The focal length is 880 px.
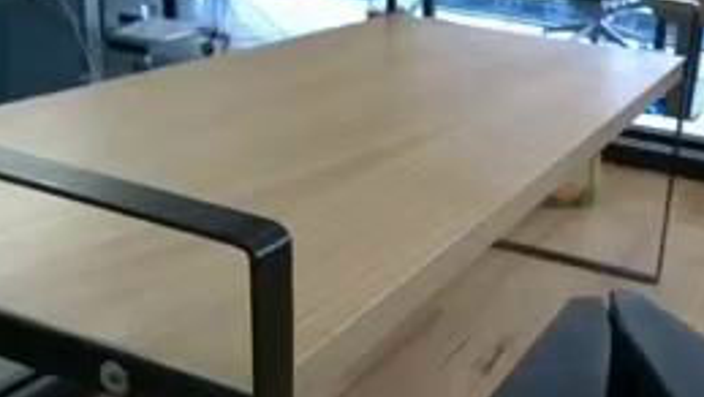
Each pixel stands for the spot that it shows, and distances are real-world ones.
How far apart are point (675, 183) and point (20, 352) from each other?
61.8 cm

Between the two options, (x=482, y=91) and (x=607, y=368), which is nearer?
(x=607, y=368)

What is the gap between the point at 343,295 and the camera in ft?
0.717

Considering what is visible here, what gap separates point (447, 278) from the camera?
0.803 ft

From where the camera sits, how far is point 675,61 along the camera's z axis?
0.489 m

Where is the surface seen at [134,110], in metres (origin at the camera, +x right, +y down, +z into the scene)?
(-0.080, -0.034, 0.358)

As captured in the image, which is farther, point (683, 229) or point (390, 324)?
point (683, 229)

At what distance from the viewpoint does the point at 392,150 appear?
0.320m

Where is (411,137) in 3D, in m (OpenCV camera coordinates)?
(0.024, -0.023, 0.334)

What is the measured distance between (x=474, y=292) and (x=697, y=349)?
1.480 feet

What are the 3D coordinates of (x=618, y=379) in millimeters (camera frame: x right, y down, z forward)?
(26, 18, 84)

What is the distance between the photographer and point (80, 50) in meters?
3.170

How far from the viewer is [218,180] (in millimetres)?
289

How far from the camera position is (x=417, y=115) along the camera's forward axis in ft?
1.190

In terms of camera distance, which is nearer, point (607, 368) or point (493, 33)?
point (607, 368)

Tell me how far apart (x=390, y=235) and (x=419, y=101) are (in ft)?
0.483

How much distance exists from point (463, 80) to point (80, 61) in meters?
2.934

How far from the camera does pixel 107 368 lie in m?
0.195

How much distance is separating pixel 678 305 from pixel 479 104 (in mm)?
220

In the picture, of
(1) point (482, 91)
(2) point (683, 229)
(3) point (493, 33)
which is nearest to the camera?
(1) point (482, 91)

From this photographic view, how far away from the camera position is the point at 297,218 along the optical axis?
10.29 inches

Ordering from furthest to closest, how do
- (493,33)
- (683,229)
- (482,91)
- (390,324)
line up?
(683,229), (493,33), (482,91), (390,324)

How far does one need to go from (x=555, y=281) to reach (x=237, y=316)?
1.220ft
